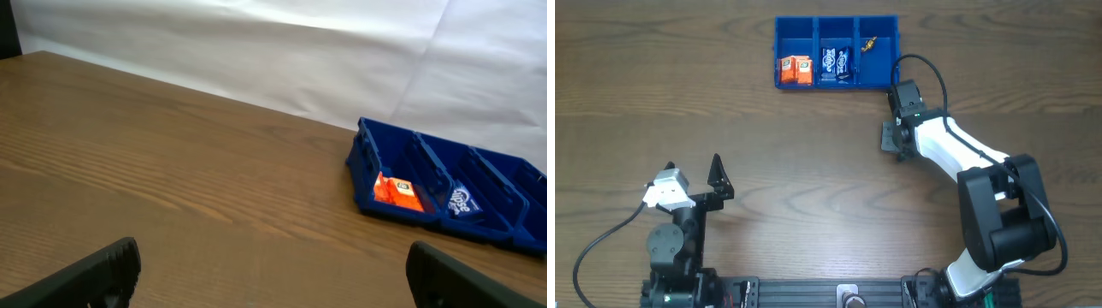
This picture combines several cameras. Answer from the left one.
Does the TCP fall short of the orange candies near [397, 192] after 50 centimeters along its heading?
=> no
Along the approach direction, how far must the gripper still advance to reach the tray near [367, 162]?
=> around 28 centimeters
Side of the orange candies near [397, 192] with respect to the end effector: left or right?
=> right
